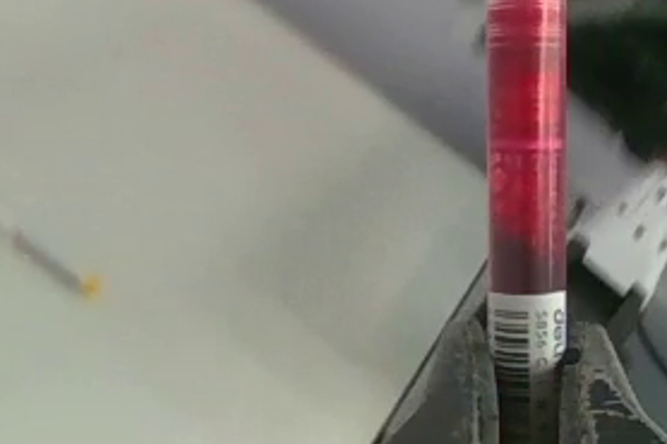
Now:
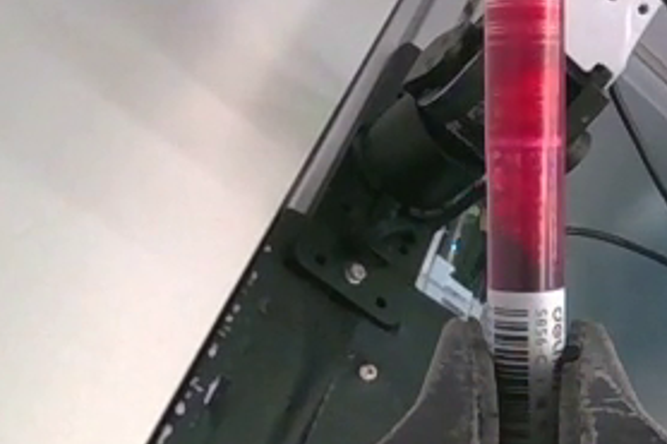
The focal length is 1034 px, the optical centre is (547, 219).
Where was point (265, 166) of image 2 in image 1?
[366, 403]
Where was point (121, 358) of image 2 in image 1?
out of view
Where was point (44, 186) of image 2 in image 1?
[187, 417]
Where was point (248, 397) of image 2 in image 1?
out of view
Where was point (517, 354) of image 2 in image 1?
on the gripper
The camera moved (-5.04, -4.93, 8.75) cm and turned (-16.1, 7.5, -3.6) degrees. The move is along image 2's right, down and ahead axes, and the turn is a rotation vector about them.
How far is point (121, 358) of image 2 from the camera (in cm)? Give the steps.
Same point in image 1: out of view, so can't triangulate
Estimated depth ≈ 45.0 cm
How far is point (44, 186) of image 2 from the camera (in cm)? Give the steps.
Same point in image 1: (187, 417)
Lens distortion: small
Without the rotation = (187, 417) rotated by (16.1, -7.5, 3.6) degrees = (28, 98)
Shift in y = 98 - 186 = -88 px
Pixels from centre = 98 - 219 = -121 px
Depth = (focal length · move down - pixels from centre · move ahead) / shift = (1034 · (-4.93) - (-121) · 8.75) / (-88) = (-5097.62 - (-1058.75)) / (-88) = -4038.87 / (-88) = 45.9 cm
